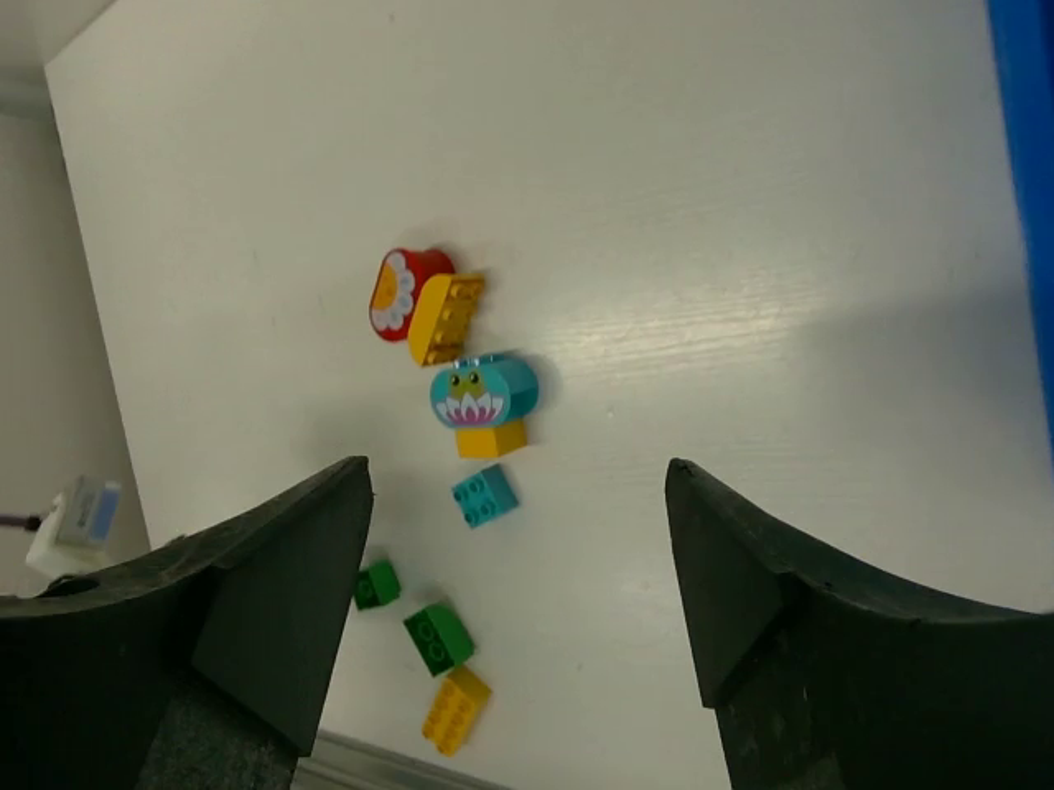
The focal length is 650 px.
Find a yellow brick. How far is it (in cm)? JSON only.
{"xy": [478, 443], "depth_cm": 40.0}
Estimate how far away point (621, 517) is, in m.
0.389
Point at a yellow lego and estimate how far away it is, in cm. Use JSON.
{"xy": [463, 695], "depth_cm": 46.3}
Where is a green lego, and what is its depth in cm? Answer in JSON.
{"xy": [440, 637], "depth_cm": 46.0}
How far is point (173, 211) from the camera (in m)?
0.594
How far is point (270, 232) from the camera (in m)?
0.523
